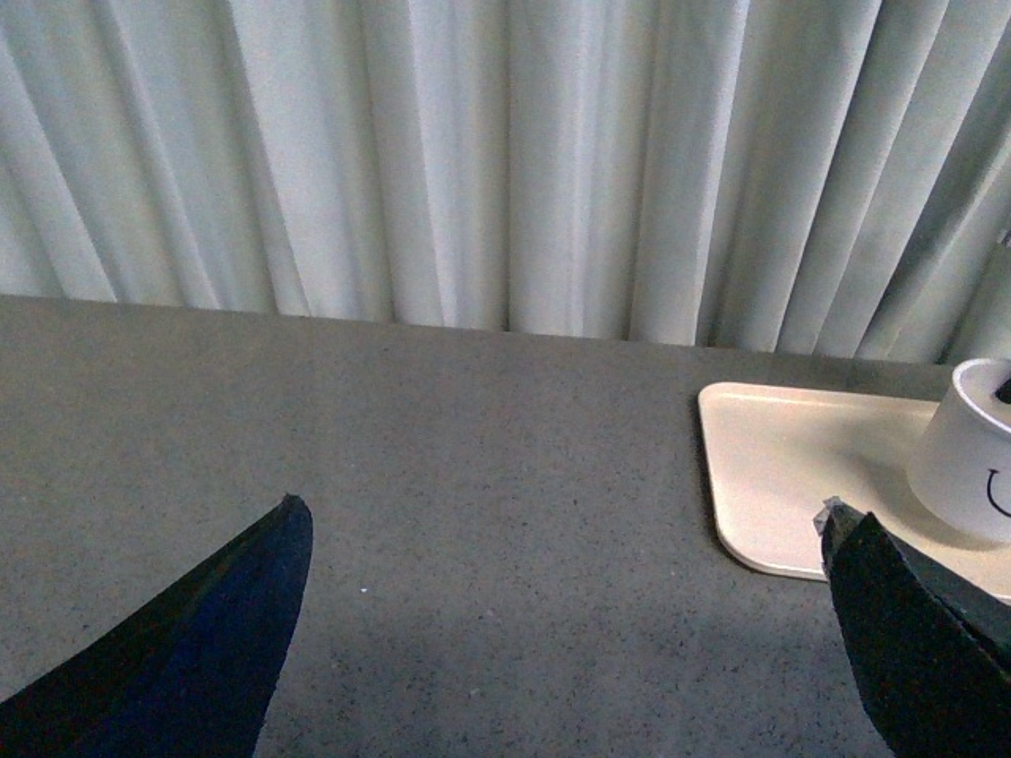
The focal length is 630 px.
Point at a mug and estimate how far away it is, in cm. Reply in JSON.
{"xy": [959, 465], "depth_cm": 39.5}
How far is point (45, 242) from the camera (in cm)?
71.7
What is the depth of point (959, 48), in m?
0.477
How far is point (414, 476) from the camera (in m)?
0.493
